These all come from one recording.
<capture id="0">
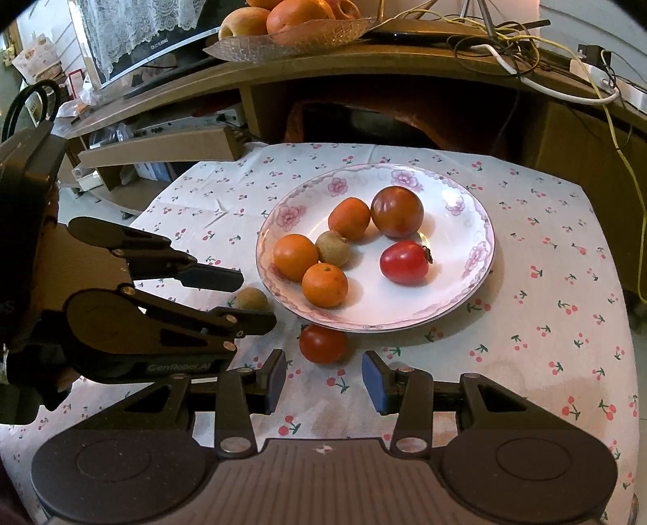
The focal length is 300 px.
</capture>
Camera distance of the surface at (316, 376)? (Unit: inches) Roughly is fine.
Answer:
Roughly 7 in.
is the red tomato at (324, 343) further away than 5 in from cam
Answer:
Yes.
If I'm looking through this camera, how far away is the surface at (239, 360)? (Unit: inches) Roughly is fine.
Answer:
Roughly 8 in.
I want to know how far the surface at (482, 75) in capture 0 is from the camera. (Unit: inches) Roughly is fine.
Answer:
Roughly 9 in.
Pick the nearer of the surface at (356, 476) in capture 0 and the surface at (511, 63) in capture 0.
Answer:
The surface at (356, 476) in capture 0.
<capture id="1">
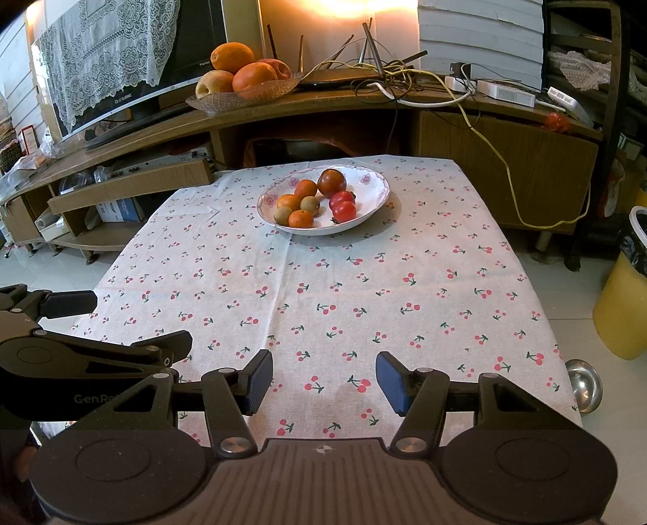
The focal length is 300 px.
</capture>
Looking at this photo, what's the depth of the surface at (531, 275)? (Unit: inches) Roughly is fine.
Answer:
Roughly 26 in.
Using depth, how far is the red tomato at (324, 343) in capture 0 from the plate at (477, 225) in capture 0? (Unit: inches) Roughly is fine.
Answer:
Roughly 6 in.
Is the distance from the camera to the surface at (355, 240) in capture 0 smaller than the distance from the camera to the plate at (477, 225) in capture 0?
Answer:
No.
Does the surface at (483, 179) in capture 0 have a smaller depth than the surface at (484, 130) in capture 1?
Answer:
Yes.
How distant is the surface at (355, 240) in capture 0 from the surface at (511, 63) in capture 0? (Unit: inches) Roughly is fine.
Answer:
Roughly 11 in.
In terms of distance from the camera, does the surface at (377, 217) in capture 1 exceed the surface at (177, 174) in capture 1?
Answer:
No.
